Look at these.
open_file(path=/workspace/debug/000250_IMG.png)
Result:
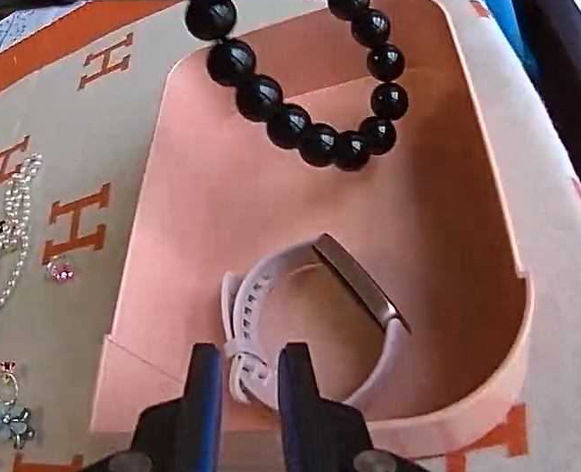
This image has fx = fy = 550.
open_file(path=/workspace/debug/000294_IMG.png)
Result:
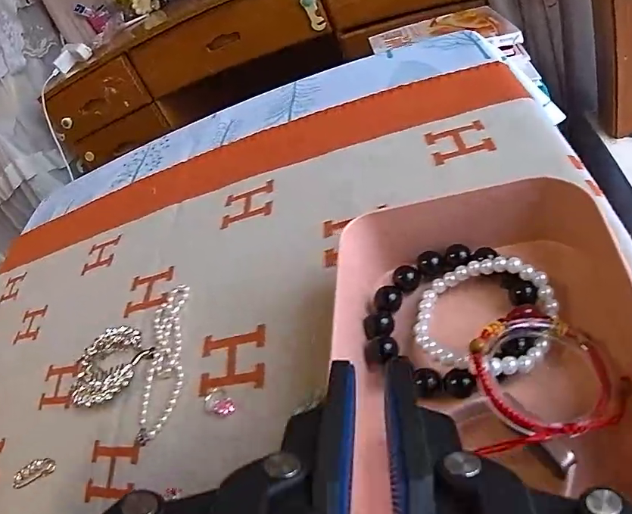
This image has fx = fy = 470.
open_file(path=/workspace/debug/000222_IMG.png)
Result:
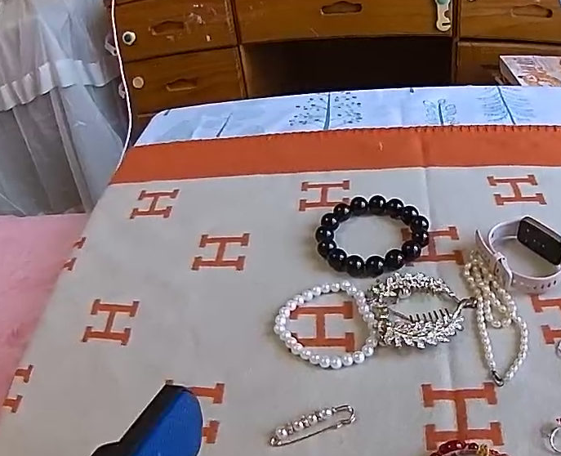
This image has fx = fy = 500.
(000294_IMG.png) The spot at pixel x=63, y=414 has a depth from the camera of 0.300 metres.
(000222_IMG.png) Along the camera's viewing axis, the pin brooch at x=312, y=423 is 0.288 metres out.
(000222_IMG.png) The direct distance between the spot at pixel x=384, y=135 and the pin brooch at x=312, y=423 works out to 0.329 metres.
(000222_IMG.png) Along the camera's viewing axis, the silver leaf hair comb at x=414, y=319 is 0.330 metres out.
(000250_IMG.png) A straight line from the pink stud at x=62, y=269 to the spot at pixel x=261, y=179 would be 0.120 metres long.
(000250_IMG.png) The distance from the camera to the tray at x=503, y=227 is 0.144 metres.
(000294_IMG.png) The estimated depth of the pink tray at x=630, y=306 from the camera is 0.154 metres.
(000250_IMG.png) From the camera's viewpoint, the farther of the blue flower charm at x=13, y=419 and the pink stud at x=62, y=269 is the pink stud.
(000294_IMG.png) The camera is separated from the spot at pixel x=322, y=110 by 0.439 metres.
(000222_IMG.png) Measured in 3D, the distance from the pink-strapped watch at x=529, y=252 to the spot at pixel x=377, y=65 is 0.872 metres.
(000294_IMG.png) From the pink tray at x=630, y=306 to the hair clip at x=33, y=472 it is 0.386 metres.
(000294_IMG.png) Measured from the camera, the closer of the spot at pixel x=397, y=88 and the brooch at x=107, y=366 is the brooch at x=107, y=366.
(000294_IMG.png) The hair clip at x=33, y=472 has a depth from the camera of 0.272 metres.
